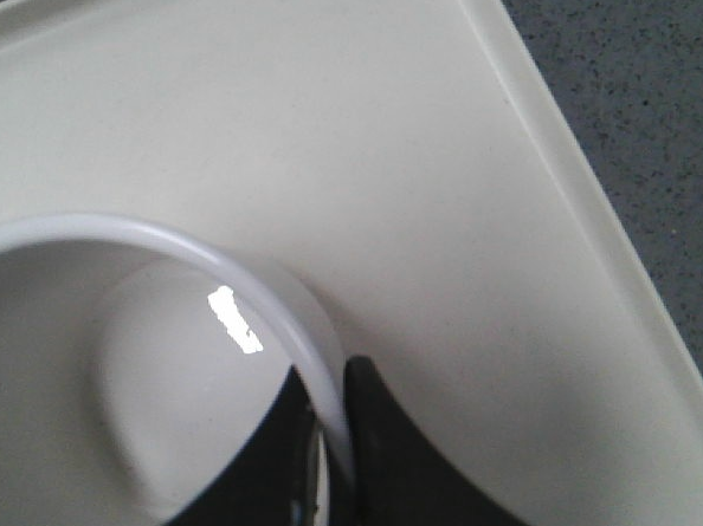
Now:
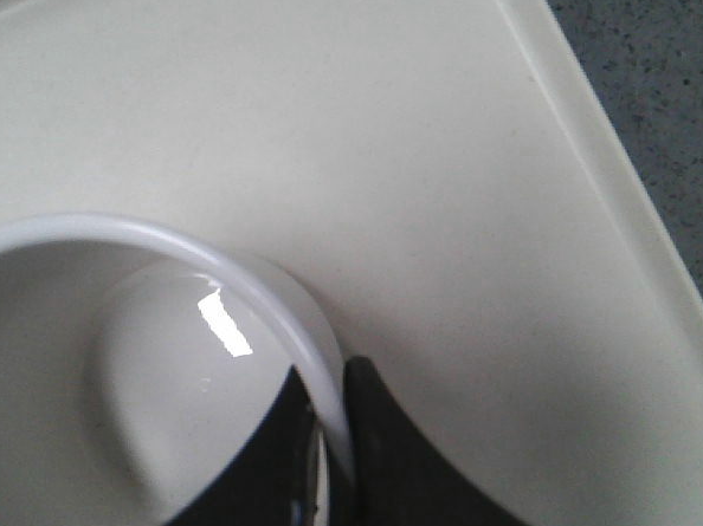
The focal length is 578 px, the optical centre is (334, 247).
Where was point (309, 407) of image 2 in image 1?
on the gripper
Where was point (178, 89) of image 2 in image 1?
[189, 110]
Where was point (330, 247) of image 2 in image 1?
[329, 253]
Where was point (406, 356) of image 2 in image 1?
[399, 351]
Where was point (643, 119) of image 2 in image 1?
[607, 137]
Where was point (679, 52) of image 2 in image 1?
[639, 76]
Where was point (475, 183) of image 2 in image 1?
[459, 194]
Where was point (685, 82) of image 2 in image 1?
[645, 103]
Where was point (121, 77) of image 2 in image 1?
[137, 100]
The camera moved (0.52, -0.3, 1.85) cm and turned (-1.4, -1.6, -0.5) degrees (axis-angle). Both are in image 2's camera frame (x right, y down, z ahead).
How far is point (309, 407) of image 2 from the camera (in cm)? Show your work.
Same point in image 1: it moves with the camera, so can't triangulate
Estimated depth ≈ 9.5 cm
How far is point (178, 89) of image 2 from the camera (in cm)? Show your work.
Same point in image 1: (189, 110)
Lens distortion: small
With the camera's turn undone = (189, 110) rotated by (1.4, 1.6, 0.5) degrees = (206, 95)
Disparity in x = 206 - 178 = 28 px
Pixels from centre = 206 - 334 = -128 px
Depth = (focal length × move right - pixels from centre × move ahead) / disparity = (578 × 0.52 - (-128) × 1.85) / 28 = (300.56 - (-236.8)) / 28 = 537.36 / 28 = 19.2 cm
